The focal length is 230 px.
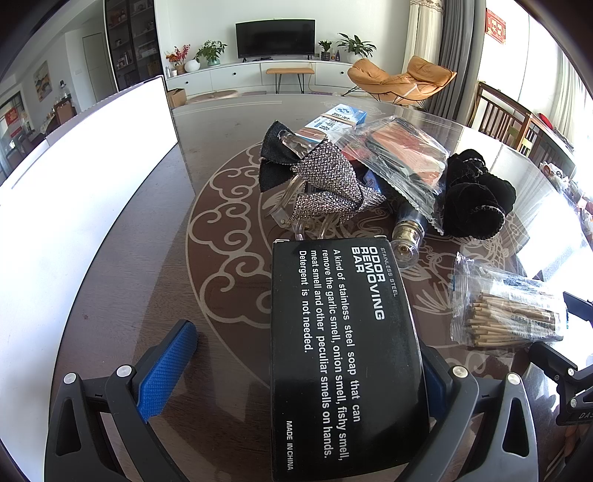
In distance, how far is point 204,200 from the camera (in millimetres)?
179

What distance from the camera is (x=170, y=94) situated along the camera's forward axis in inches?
72.06

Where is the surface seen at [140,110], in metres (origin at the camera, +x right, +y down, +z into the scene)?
(-0.160, -0.155, 0.164)

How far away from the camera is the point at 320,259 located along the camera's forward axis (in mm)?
103

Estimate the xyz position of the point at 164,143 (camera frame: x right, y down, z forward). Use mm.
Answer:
(-158, -142, 227)

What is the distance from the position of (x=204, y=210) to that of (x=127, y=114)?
140 millimetres

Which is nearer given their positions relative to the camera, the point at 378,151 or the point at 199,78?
the point at 378,151

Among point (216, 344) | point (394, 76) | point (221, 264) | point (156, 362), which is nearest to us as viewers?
point (156, 362)

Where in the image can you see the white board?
(74, 208)

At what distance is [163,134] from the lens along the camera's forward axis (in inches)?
8.67

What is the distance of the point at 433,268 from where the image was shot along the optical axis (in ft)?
0.455

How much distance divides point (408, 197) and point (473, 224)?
0.179 ft

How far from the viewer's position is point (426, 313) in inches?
4.71

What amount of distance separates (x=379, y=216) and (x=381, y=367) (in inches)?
4.92

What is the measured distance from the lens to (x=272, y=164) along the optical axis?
10.5 centimetres

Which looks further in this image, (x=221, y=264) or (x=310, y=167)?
(x=221, y=264)

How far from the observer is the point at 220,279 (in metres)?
0.135

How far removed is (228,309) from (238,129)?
0.251 m
